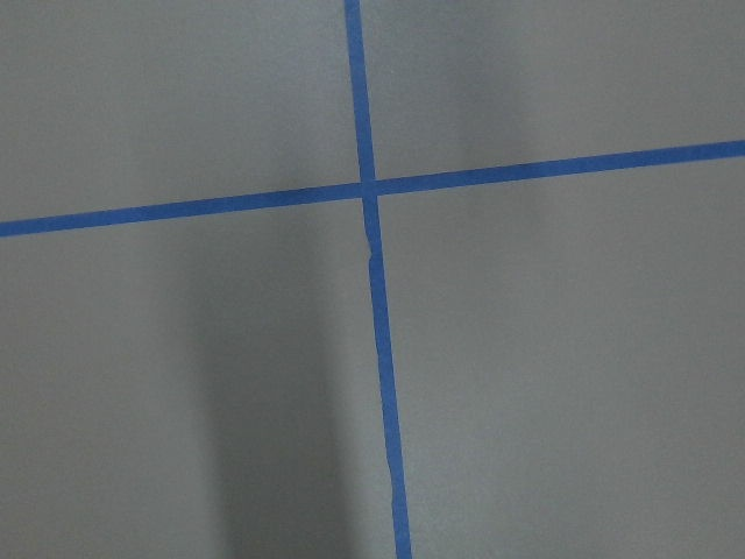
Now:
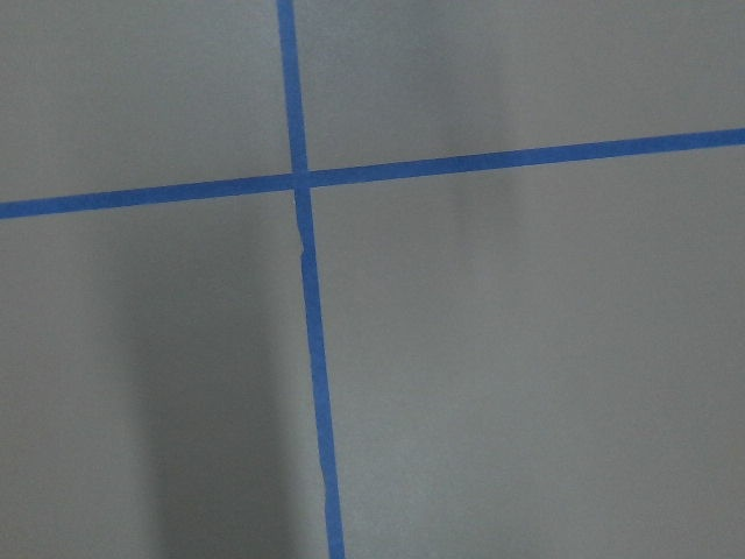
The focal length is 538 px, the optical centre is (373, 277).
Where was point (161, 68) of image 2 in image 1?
[238, 85]
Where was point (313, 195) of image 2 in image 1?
[380, 202]
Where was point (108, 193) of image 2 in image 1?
[189, 203]
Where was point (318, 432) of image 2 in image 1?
[385, 430]
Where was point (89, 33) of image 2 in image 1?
[172, 54]
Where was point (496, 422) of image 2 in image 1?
[559, 422]
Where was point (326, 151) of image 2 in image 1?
[393, 161]
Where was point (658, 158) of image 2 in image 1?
[720, 163]
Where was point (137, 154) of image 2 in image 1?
[216, 166]
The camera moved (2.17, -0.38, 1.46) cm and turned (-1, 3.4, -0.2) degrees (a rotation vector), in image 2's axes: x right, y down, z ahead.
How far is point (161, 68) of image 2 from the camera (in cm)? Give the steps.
Match in image 1: (238, 85)
Lens distortion: small
Corrected for the turn = (238, 85) rotated by (1, -3.4, 0.2) degrees = (203, 70)
Shift in x = 203 - 161 = 42 px
Pixels from centre = 203 - 373 = -170 px
Depth = (focal length · move right - pixels from centre · move ahead) / shift = (538 · 2.17 - (-170) · 1.46) / 42 = (1167.46 - (-248.2)) / 42 = 1415.66 / 42 = 33.7 cm
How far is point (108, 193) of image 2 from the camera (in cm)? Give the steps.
Match in image 1: (189, 203)
Lens distortion: small
Corrected for the turn = (189, 203) rotated by (1, -3.4, 0.2) degrees = (152, 191)
Shift in x = 152 - 108 = 44 px
Pixels from centre = 152 - 373 = -221 px
Depth = (focal length · move right - pixels from centre · move ahead) / shift = (538 · 2.17 - (-221) · 1.46) / 44 = (1167.46 - (-322.66)) / 44 = 1490.12 / 44 = 33.9 cm
